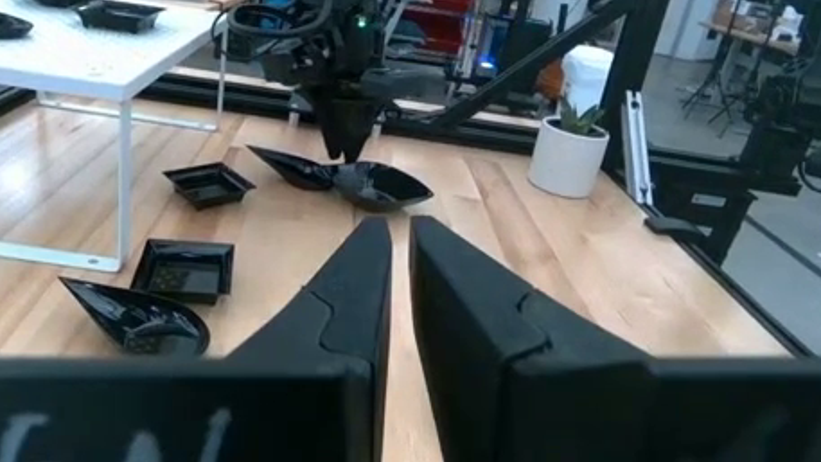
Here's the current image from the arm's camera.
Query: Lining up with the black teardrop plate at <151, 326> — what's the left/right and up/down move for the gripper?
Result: Left by 12.2 centimetres; down by 15.0 centimetres
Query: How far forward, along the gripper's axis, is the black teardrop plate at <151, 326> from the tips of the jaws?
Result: 17.3 centimetres
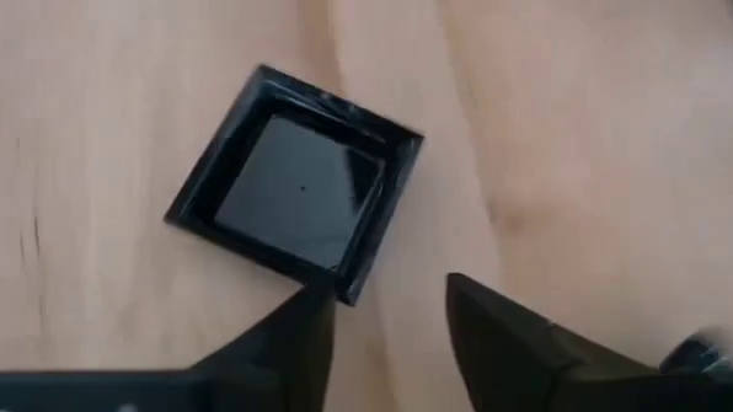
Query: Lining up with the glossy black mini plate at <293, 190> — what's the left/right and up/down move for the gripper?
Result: Left by 3.2 centimetres; up by 2.1 centimetres
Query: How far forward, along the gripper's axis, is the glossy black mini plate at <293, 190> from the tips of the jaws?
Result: 3.4 centimetres
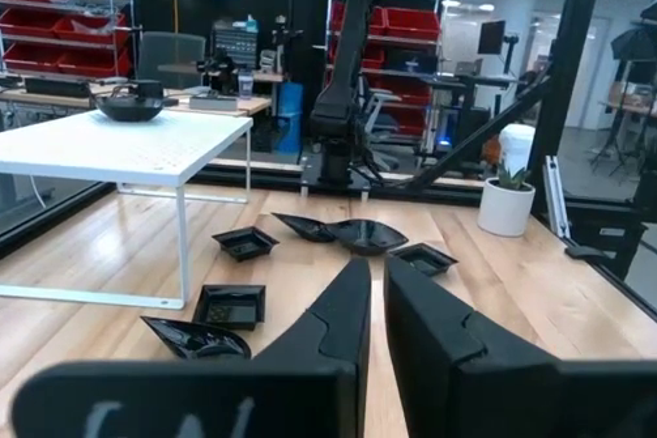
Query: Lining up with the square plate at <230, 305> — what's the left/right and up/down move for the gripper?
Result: Left by 11.5 centimetres; down by 16.7 centimetres
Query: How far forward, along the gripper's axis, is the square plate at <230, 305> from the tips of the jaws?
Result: 24.5 centimetres
